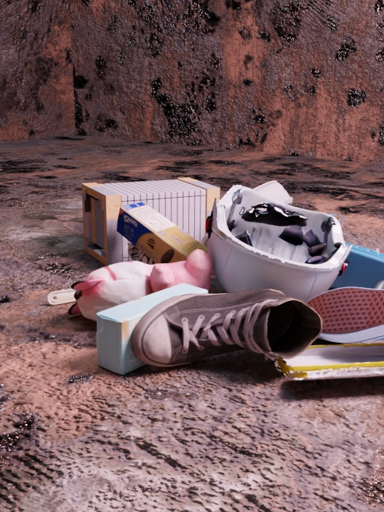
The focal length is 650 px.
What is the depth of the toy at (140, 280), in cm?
100.0
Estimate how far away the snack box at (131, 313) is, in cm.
89.7
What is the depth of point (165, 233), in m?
1.136
